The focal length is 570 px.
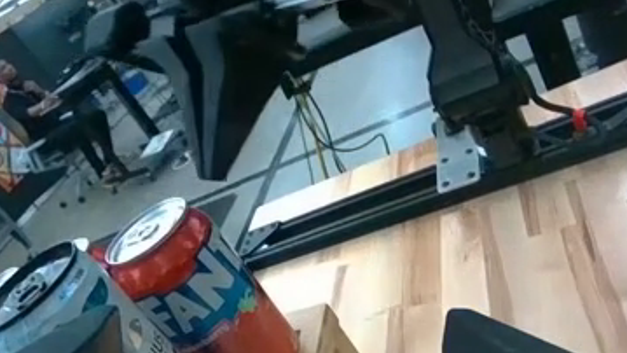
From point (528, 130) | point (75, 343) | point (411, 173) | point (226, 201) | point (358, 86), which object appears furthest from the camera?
point (358, 86)

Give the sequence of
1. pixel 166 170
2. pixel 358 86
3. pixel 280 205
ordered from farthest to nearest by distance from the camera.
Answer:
pixel 166 170, pixel 358 86, pixel 280 205

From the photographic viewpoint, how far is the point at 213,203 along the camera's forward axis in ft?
10.776

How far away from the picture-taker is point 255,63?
0.291 metres

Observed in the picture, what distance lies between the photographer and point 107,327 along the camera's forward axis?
0.090 metres

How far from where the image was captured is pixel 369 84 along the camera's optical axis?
353.9 centimetres

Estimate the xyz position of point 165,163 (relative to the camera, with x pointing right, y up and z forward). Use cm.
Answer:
(-117.0, 10.3, 435.8)

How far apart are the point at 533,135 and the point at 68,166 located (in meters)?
4.731

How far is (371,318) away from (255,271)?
243mm

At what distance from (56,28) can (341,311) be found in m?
4.419

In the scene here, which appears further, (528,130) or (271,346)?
(528,130)

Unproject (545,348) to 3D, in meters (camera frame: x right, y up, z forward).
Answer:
(0.035, -0.026, 0.090)

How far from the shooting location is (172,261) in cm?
27.7

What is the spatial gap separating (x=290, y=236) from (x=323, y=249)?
0.075 metres

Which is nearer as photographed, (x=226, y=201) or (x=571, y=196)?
(x=571, y=196)

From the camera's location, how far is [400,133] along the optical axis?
2.786 metres

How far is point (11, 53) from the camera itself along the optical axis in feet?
13.936

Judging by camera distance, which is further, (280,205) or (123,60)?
(280,205)

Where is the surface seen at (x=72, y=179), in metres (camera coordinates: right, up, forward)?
(-2.225, -0.016, 4.989)

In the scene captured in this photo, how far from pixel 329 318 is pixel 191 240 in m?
0.127

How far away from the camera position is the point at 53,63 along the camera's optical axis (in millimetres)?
4359

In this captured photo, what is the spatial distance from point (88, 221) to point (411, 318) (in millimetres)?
4104

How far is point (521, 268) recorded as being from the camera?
0.556m
